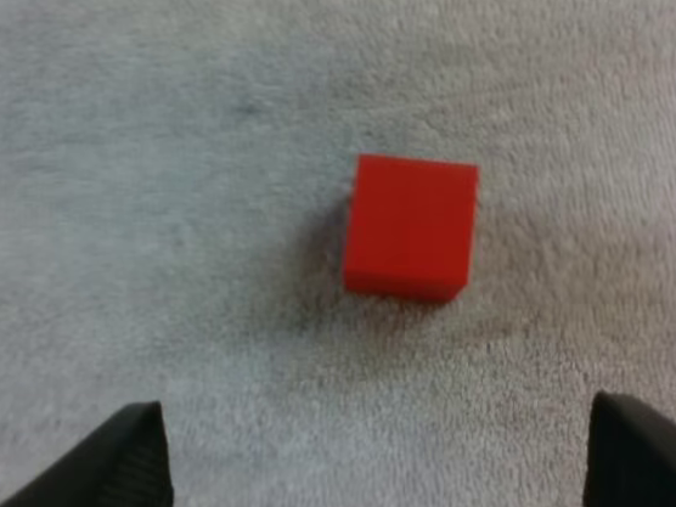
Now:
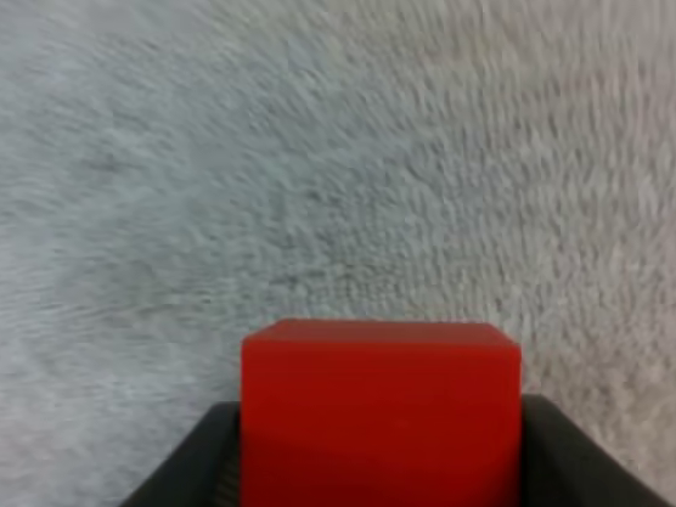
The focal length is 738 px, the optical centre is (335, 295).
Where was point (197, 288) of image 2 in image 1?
[291, 183]
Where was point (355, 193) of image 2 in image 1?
[391, 131]
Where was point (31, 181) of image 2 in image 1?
[193, 113]
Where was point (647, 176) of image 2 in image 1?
[564, 130]
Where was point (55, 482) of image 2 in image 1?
[190, 300]
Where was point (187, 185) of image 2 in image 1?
[290, 120]
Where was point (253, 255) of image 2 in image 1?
[327, 164]
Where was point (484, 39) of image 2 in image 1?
[470, 47]
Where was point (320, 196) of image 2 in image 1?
[370, 131]
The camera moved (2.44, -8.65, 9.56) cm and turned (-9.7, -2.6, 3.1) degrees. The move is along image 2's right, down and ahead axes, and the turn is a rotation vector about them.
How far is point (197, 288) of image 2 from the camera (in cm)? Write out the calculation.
Same point in image 1: (291, 183)
Lens distortion: small
With the camera's turn undone = (291, 183) rotated by (9.7, 2.6, -3.1) degrees = (314, 53)
Disparity in y = 53 - 288 = -235 px
Pixels from centre = 53 - 295 = -242 px
Depth = (focal length * move down - pixels from centre * move ahead) / disparity = (738 * (-8.65) - (-242) * 9.56) / (-235) = (-6383.7 - (-2313.52)) / (-235) = -4070.18 / (-235) = 17.3 cm
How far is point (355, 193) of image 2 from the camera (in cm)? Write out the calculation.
Same point in image 1: (391, 131)
Lens distortion: small
With the camera's turn undone = (391, 131) rotated by (9.7, 2.6, -3.1) degrees = (416, -12)
Disparity in y = -12 - 193 = -205 px
Pixels from centre = -12 - 295 = -307 px
Depth = (focal length * move down - pixels from centre * move ahead) / disparity = (738 * (-8.65) - (-307) * 9.56) / (-205) = (-6383.7 - (-2934.92)) / (-205) = -3448.78 / (-205) = 16.8 cm
